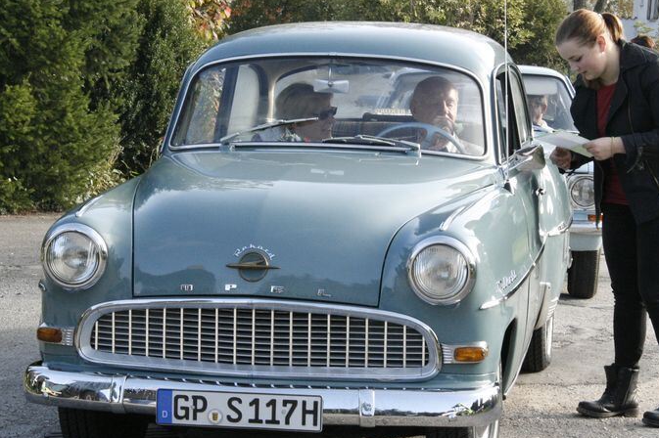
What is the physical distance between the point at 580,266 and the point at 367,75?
406 centimetres

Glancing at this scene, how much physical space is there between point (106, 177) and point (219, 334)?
9587mm

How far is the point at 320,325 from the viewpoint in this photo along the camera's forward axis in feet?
15.3

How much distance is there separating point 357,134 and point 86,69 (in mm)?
7541

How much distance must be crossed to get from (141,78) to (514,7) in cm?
1481

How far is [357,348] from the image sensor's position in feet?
15.3

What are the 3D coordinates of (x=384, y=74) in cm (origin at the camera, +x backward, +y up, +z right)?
(-615, 70, 27)

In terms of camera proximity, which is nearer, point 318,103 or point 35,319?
point 318,103

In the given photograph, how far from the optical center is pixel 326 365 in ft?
15.3

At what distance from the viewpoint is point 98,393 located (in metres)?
4.69

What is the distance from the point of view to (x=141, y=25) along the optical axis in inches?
544

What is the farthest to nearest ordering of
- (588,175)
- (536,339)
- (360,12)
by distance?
(360,12), (588,175), (536,339)

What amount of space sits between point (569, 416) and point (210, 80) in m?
2.43

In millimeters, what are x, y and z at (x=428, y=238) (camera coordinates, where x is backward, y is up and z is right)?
(-4704, -70, 365)

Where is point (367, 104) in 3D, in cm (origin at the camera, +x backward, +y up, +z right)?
(-612, 55, 18)

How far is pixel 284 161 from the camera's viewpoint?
566cm

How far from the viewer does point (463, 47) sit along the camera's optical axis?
639 centimetres

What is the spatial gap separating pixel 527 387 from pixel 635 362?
0.78 m

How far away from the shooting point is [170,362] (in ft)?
15.6

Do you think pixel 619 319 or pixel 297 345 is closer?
pixel 297 345

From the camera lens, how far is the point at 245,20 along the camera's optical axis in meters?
36.1

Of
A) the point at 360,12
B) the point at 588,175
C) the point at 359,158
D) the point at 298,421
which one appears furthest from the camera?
the point at 360,12

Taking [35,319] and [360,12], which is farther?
[360,12]
